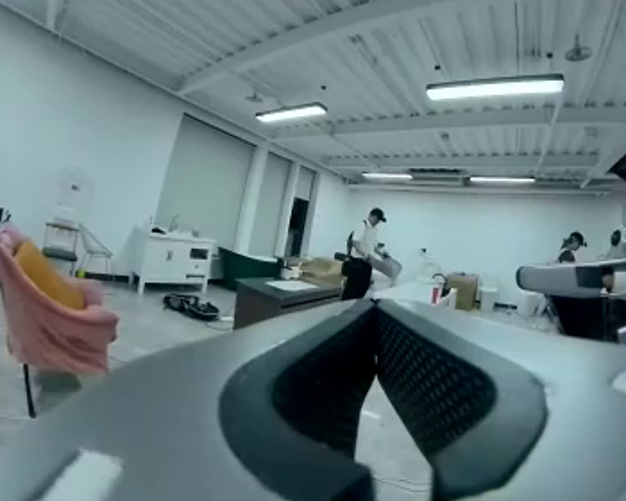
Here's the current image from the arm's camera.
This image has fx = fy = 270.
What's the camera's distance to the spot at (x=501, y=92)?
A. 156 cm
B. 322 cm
A
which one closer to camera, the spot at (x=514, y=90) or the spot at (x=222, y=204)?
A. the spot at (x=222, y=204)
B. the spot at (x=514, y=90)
B
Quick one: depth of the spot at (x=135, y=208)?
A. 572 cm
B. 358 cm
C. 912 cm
B
